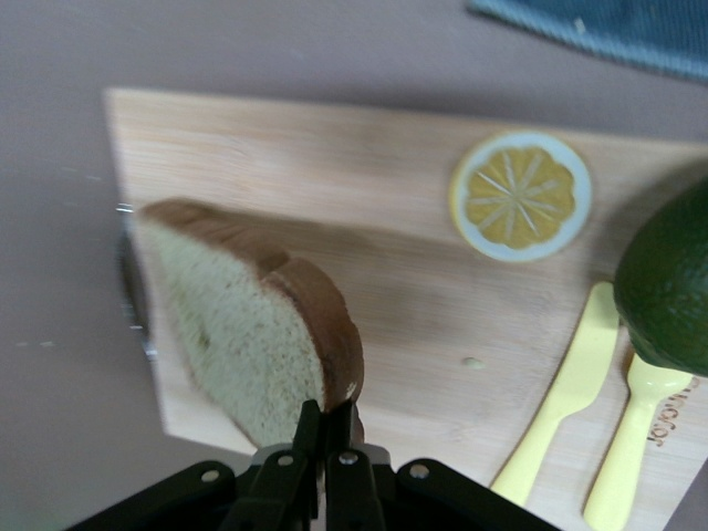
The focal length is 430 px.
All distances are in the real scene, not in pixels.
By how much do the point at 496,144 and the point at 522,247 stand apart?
1.91 inches

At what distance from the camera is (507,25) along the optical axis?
17.2 cm

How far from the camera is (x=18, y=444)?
0.388m

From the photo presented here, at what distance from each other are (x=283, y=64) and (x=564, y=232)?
0.149 metres

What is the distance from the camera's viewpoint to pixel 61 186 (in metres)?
0.256

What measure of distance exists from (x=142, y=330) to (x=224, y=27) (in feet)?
0.643

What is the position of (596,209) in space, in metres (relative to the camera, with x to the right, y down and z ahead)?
(0.104, -0.025, 0.184)

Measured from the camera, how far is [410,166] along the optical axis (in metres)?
0.194

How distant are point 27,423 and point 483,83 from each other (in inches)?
17.55

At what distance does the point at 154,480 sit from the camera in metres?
0.362

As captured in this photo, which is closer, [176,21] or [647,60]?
[647,60]

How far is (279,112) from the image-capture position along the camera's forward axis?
0.198 m

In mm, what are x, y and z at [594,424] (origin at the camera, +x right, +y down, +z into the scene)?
(128, 85, 229)

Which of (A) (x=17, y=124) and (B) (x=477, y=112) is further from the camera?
(A) (x=17, y=124)

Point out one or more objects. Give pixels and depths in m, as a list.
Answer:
- avocado (670, 283): 0.144 m
- slice (249, 333): 0.176 m

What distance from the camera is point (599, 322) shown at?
0.203 m

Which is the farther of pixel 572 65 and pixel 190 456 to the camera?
pixel 190 456

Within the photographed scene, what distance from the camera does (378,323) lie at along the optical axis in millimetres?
232
